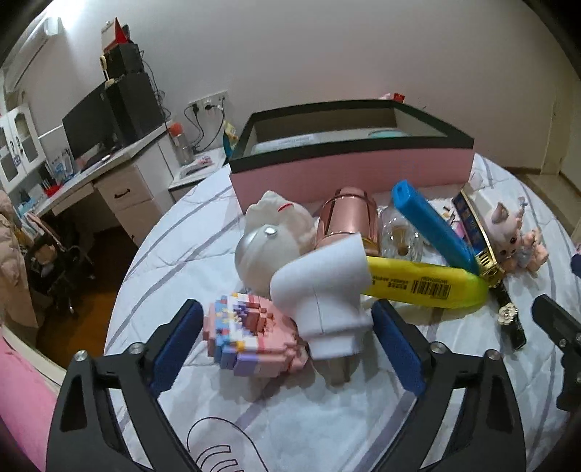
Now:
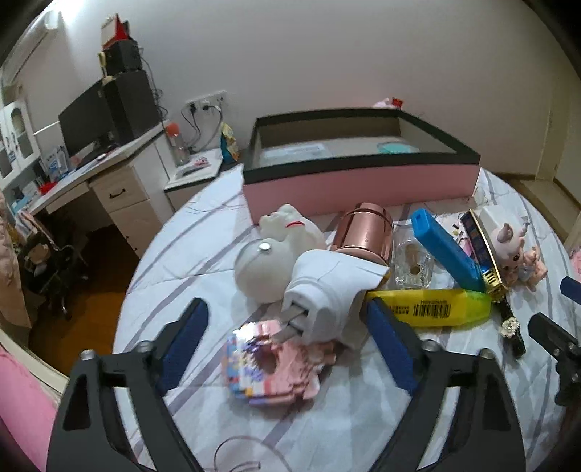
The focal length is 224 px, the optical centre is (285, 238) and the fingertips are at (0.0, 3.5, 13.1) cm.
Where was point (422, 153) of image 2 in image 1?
[410, 137]
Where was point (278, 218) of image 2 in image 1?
[265, 206]
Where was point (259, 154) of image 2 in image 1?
[252, 147]
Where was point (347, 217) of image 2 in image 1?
[329, 203]
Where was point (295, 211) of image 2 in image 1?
[280, 198]
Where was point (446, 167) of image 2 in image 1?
[437, 152]
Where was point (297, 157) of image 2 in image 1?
[285, 146]
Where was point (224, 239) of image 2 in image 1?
[214, 227]
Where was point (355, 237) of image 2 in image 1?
[340, 222]
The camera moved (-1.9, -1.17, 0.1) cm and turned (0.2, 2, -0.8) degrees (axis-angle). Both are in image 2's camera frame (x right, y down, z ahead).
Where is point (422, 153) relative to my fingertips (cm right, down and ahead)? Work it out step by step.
Match in image 1: (410, 137)
Lens distortion: too large to triangulate
Estimated depth ≈ 17.8 cm
Right of the camera ≈ 13.4 cm
Down from the camera ≈ -8.4 cm
From the fingertips = (right, down, depth) - fingertips = (13.4, -8.4, 17.8) - (0.0, 3.5, 13.1) = (13.4, -11.9, 4.7) cm
Between the fingers? no
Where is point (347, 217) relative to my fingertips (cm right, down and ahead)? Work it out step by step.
Match in image 1: (329, 203)
Lens distortion: small
With the camera's turn undone = (329, 203) rotated by (-0.2, -2, 0.8) degrees = (321, 205)
Shift in x = 321 - 347 = -26 px
Pixels from centre = 321 - 285 = 36 px
Depth = (focal length × move right - pixels from centre × move ahead) / shift = (224 × (-1.9) - 36 × 0.1) / (-26) = (-425.6 - 3.6) / (-26) = -429.2 / (-26) = 16.5 cm
Right of the camera = (x - centre x) × depth / focal length = (347 - 285) × 16.5 / 224 = 4.6 cm
Down from the camera = (y - centre y) × depth / focal length = (217 - 238) × 16.5 / 224 = -1.5 cm
From the fingertips = (right, down, depth) - fingertips = (4.6, -1.5, 16.5) - (0.0, 3.5, 13.1) = (4.6, -5.0, 3.4) cm
Between the fingers? no
